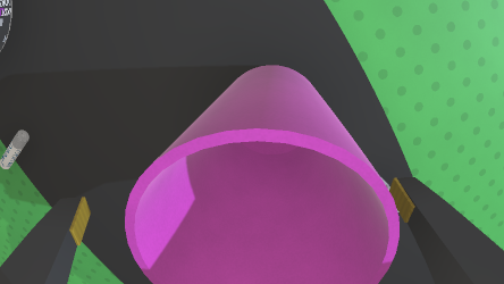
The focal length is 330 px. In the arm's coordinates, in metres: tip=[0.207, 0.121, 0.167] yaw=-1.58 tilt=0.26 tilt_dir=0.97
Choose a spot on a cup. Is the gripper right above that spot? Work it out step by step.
Cup: pixel (263, 202)
Spot straight below the gripper: (260, 115)
Offset right in the image ~ 0.005 m
Offset up in the image ~ -0.029 m
Image right, in the arm's axes = (cos(yaw), sin(yaw)) = (cos(-1.58), sin(-1.58)) = (-0.009, -1.000)
Image up, in the arm's axes = (-sin(yaw), cos(yaw)) = (1.000, -0.009)
Move = offset right * image right + offset up * image up = 0.005 * (-0.009, -1.000) + (-0.029) * (1.000, -0.009) = (-0.029, -0.005) m
Goal = tip + move = (0.207, 0.121) + (-0.029, -0.005) = (0.178, 0.116) m
Distance to move = sqrt((-0.029)**2 + (-0.005)**2) = 0.029 m
Lined up (within 0.02 m)? 0.029 >= 0.02, so no
